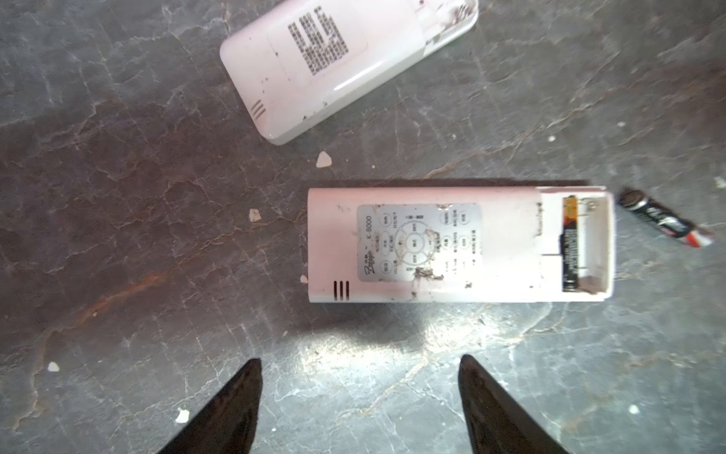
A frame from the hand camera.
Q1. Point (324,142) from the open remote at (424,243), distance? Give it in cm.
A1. 7.5 cm

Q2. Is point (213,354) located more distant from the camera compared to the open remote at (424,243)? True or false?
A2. true

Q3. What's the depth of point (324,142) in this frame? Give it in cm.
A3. 14.3 cm

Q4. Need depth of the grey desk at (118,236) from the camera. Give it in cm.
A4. 14.6 cm

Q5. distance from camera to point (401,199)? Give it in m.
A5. 0.127 m

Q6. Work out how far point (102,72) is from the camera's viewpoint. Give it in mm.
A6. 144 mm

